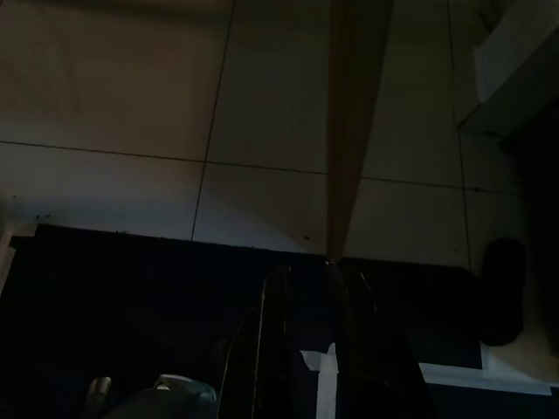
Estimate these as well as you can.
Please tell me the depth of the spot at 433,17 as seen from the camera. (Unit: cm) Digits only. 89.6
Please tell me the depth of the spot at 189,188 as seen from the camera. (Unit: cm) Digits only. 73.4
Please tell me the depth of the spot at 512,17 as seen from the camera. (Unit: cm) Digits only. 63.8
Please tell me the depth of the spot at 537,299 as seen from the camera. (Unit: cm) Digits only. 65.9
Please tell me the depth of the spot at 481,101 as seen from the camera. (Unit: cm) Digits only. 70.1
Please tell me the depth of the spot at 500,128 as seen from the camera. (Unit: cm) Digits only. 75.8
